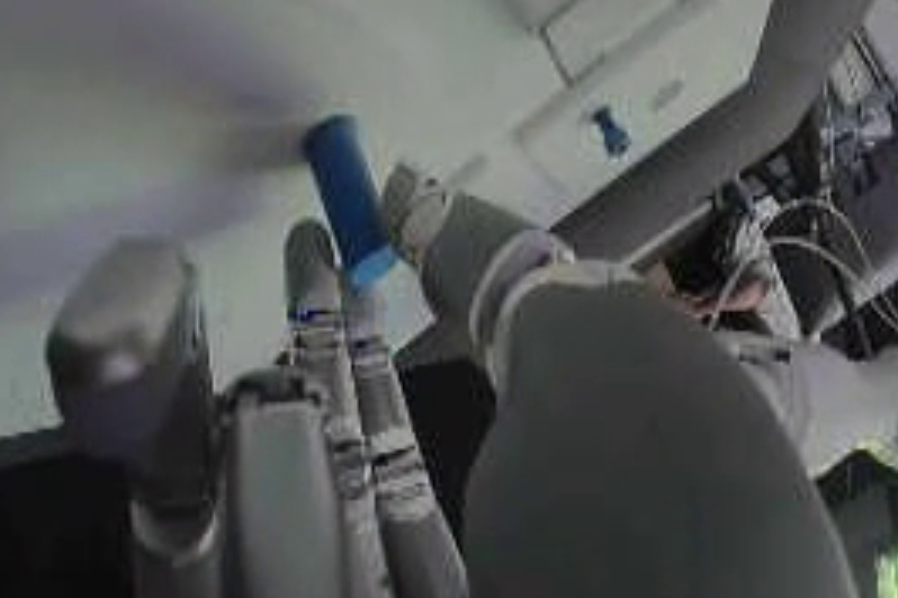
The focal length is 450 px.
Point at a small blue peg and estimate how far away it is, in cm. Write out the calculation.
Pixel: (346, 201)
Opposite edges: (322, 118), (377, 282)
Span in the image = sqrt((377 - 322)**2 + (282 - 118)**2) = 173 px
Physical span ~ 4.3 cm
Depth = focal length * physical span / span in the image = 450 * 4.3 / 173 = 11.2 cm
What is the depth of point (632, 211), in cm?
46.8
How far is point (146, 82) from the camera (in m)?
0.08
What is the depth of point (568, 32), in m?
0.13
